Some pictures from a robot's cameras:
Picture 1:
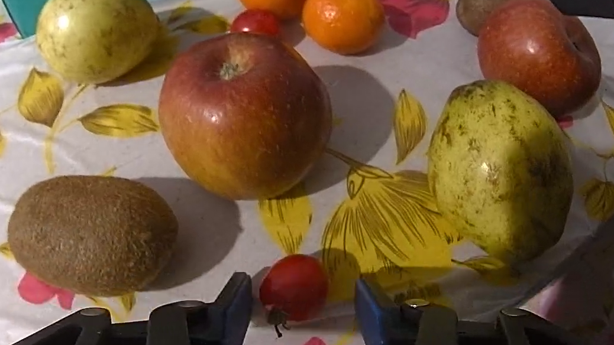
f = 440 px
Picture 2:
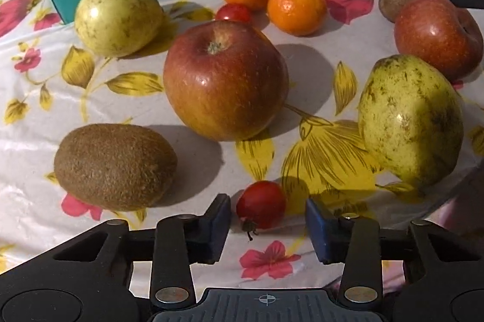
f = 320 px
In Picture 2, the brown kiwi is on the left.
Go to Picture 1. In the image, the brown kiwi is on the left.
